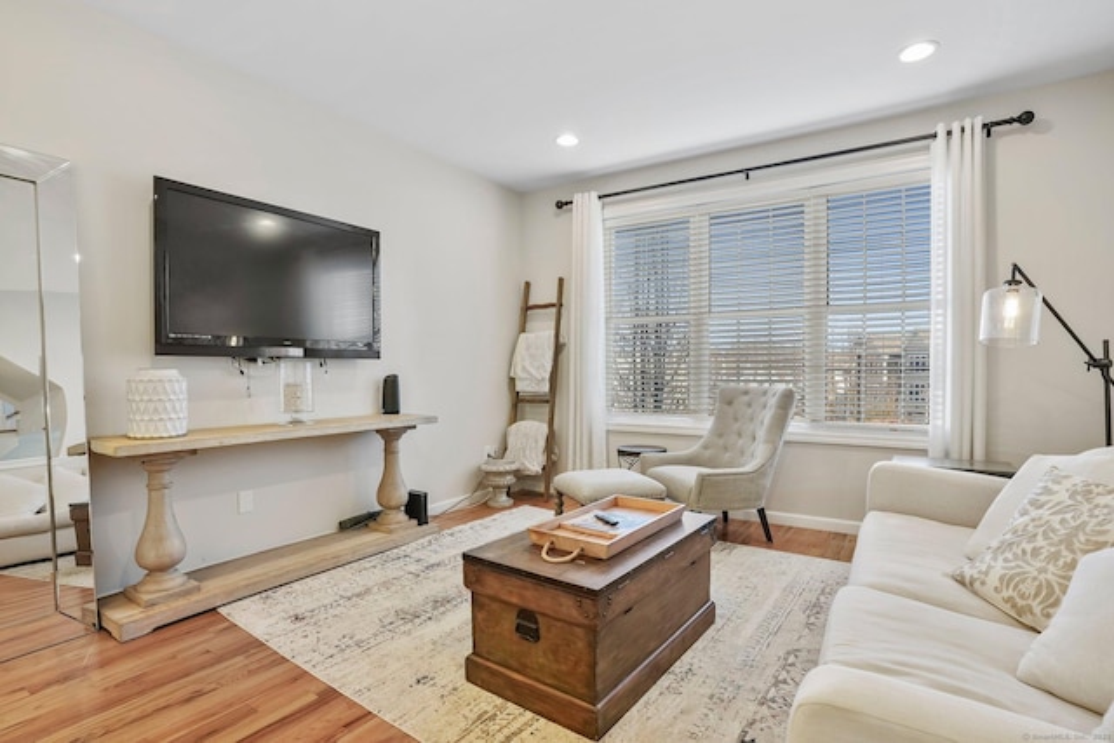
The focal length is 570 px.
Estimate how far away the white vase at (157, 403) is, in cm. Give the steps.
Endpoints: (156, 368), (156, 438)
Physical size ≈ 29.5 cm
Apparent size = 438 - 368 = 70 px
Depth = focal length × physical size / apparent size = 570 × 29.5 / 70 = 240.2 cm
